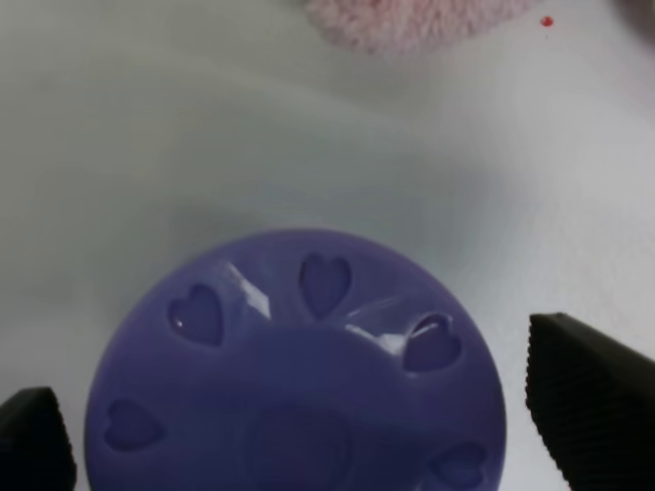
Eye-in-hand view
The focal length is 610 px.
Query: Where in the image can you see the lid?
Result: (297, 378)
